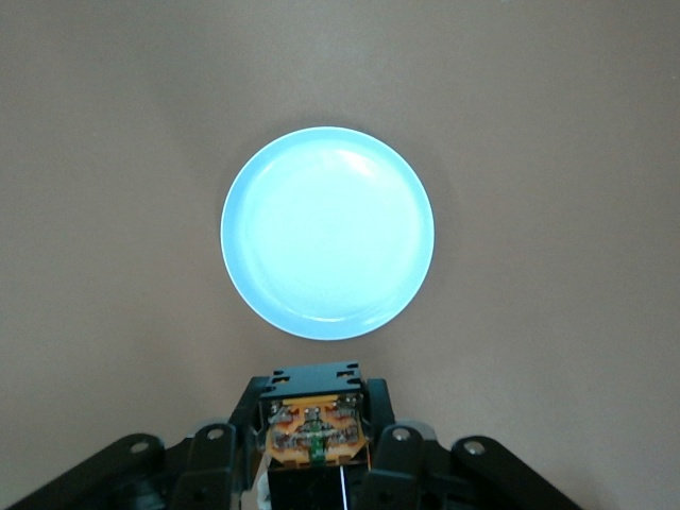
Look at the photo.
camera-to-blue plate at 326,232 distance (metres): 0.376
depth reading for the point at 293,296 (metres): 0.380
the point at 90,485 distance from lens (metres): 0.093
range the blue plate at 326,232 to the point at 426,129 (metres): 0.129
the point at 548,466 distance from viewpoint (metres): 0.410
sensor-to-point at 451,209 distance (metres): 0.377
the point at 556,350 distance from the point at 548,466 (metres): 0.122
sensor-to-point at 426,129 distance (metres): 0.368
